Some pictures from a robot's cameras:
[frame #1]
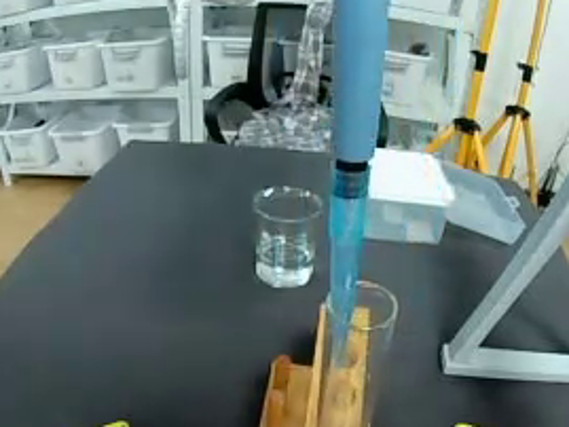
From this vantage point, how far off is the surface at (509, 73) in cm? Somewhere near 205 cm.
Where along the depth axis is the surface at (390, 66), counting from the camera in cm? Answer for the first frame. 169 cm from the camera.
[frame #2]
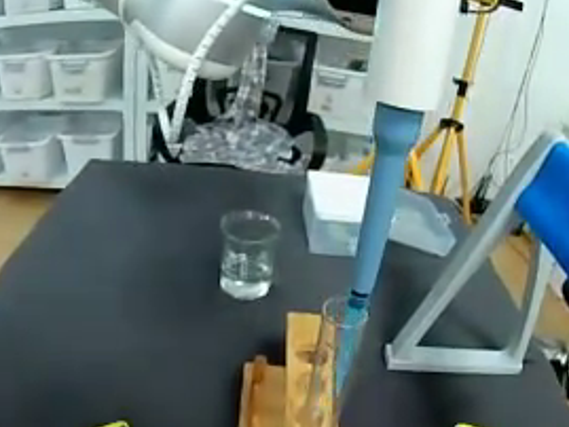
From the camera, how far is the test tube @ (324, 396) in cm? Around 22 cm.
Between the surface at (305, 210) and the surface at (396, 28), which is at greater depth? That's the surface at (305, 210).
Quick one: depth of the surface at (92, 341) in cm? Approximately 41 cm.
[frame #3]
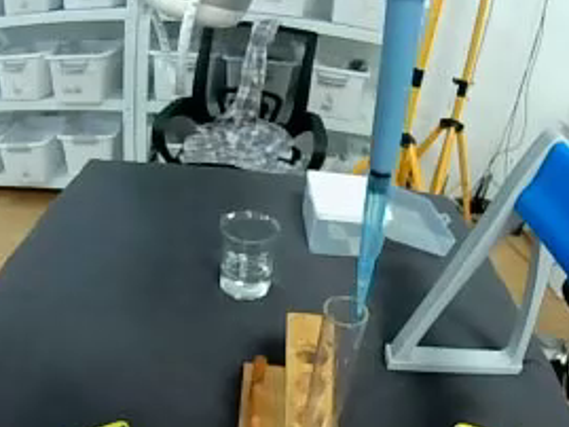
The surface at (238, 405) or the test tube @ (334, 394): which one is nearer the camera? The test tube @ (334, 394) is nearer the lens.
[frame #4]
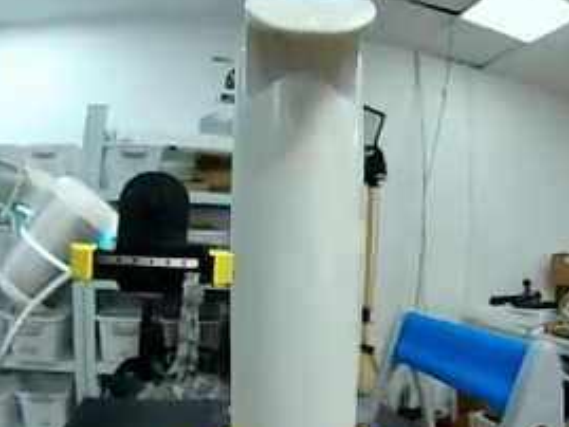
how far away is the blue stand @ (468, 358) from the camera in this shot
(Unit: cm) Its depth is about 43 cm.
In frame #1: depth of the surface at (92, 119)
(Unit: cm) 212 cm or so.
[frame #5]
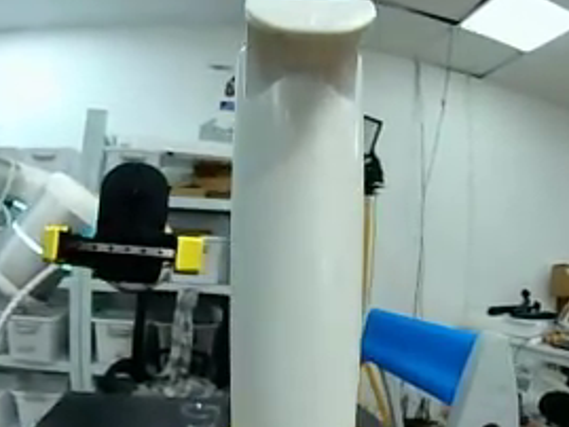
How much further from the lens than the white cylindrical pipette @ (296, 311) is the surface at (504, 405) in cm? 25 cm farther.
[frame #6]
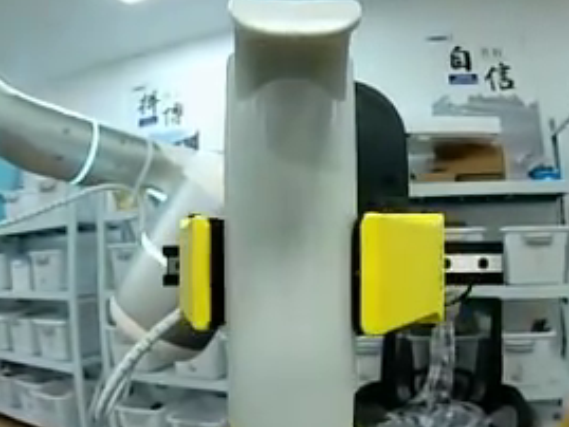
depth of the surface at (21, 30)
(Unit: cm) 246 cm.
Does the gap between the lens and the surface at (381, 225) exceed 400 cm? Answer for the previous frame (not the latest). no
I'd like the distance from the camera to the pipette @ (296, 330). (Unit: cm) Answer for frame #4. 8 cm or so.
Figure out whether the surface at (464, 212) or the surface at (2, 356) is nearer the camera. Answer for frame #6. The surface at (464, 212) is nearer the lens.
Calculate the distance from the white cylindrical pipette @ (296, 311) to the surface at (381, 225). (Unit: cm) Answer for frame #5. Around 284 cm.
